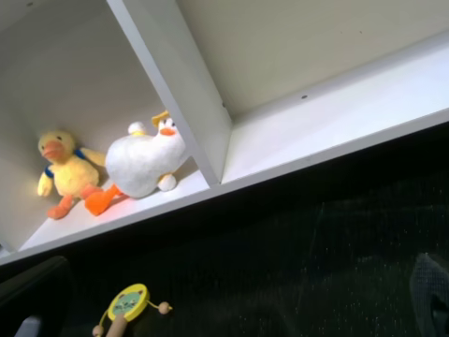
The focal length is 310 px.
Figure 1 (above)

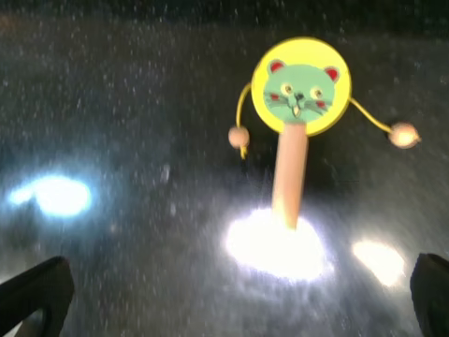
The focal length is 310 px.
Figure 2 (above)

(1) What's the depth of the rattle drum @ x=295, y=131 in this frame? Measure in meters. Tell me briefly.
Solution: Somewhere near 0.159 m.
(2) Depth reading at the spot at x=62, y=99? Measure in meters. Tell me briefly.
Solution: Approximately 0.201 m.
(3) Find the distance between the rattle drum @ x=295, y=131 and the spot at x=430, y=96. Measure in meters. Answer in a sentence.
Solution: It's about 0.069 m.
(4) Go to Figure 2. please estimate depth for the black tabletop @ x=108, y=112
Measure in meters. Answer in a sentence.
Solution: The camera is 0.195 m from the black tabletop @ x=108, y=112.
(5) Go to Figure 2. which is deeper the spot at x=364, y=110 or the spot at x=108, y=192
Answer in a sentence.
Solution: It would be the spot at x=108, y=192.
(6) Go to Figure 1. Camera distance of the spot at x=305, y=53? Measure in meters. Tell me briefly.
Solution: Roughly 0.437 m.
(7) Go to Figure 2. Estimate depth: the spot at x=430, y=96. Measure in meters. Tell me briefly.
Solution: Around 0.155 m.
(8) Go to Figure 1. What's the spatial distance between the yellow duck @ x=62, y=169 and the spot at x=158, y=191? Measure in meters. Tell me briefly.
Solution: 0.188 m or so.
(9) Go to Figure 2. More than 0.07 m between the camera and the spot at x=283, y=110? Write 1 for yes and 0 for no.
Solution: 1
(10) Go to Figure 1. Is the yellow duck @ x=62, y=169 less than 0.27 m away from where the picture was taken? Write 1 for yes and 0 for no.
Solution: 0
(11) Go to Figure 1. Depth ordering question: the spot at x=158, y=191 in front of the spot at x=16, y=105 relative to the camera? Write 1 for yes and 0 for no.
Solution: 1
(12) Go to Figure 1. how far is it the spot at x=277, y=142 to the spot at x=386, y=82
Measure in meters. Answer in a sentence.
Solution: It's about 0.144 m.
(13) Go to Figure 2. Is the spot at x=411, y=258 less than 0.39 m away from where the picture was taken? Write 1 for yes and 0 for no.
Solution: 1
